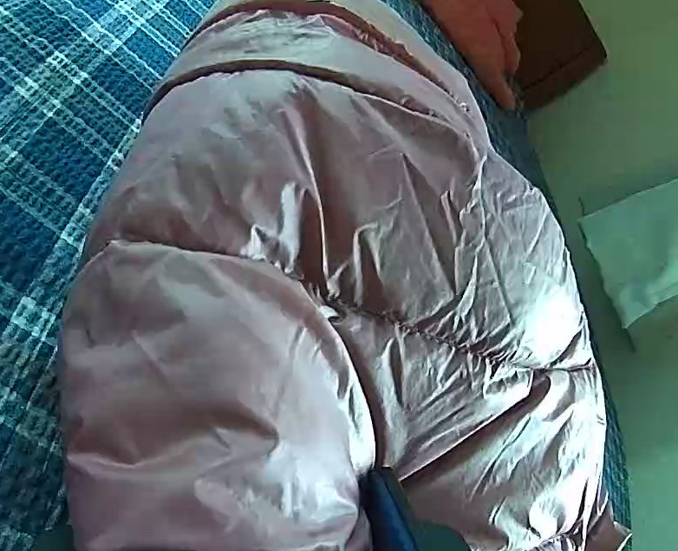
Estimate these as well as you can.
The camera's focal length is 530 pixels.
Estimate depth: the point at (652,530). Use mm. 818 mm
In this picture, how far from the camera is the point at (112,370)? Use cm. 7.8 cm
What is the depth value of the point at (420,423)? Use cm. 10.6 cm
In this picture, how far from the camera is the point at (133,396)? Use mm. 77 mm
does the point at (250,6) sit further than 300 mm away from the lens No
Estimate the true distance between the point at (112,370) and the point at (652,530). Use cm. 108.4 cm
